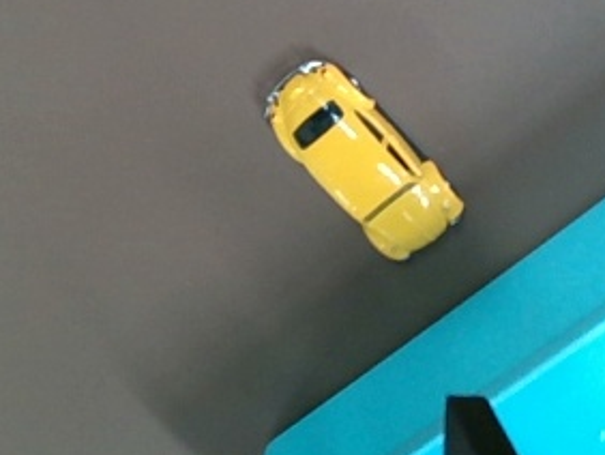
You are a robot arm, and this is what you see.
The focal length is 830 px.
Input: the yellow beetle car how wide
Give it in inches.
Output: 1.8
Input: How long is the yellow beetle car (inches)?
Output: 4.1
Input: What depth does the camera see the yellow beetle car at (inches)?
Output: 15.1
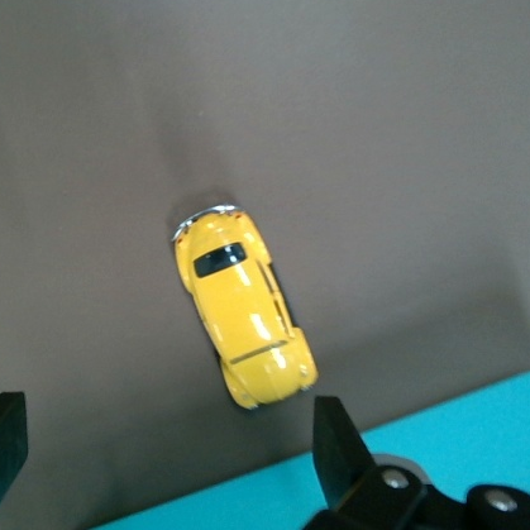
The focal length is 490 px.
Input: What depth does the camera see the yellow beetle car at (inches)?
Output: 9.5
